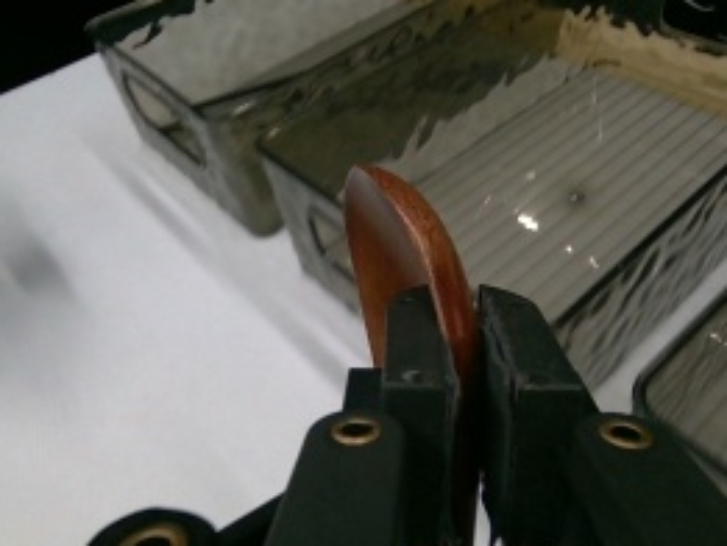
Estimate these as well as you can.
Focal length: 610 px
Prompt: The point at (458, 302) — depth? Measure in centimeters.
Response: approximately 9.0 centimeters

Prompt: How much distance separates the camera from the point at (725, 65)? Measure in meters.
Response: approximately 0.335 meters

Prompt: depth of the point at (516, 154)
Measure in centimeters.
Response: approximately 34.4 centimeters

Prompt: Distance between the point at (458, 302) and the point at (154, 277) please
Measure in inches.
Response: approximately 10.5 inches

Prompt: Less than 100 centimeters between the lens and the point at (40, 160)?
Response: yes

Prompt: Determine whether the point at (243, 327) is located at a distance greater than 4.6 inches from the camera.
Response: yes

